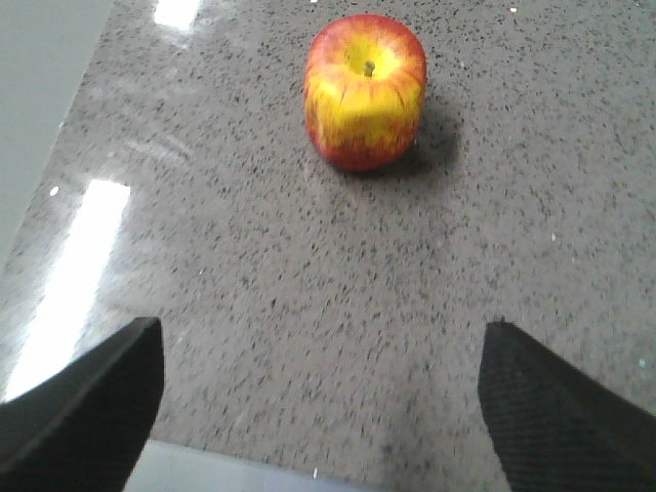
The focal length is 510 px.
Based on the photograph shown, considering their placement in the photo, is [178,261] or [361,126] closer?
[361,126]

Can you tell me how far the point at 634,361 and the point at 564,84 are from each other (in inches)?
6.81

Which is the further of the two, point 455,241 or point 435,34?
point 435,34

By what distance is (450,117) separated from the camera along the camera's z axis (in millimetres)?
318

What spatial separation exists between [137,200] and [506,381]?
0.24 meters

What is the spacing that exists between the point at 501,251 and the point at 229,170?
164 mm

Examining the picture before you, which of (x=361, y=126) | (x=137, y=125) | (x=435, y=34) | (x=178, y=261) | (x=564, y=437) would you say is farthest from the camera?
(x=435, y=34)

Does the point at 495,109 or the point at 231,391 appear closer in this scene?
the point at 231,391

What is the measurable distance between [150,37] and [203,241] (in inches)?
5.67

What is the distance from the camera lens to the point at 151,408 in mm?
109

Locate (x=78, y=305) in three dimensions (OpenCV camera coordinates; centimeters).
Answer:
(-13.1, 4.0, 26.9)

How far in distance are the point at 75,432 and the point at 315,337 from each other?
19.3 cm

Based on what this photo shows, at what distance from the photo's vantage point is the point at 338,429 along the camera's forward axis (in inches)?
10.00

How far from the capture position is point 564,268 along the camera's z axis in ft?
0.94

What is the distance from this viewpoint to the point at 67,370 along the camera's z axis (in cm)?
9.2

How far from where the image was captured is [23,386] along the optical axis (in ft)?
0.84

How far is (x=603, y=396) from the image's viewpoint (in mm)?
85

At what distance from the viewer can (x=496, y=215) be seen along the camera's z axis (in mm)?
296

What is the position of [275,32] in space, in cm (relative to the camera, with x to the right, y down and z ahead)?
(-3.4, -12.9, 33.3)

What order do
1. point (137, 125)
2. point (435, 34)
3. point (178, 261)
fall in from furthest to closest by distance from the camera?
point (435, 34)
point (137, 125)
point (178, 261)

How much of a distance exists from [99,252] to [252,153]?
0.10m

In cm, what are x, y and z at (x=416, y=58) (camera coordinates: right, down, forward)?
(4.4, -8.5, 25.4)

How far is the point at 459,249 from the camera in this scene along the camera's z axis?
0.29 metres
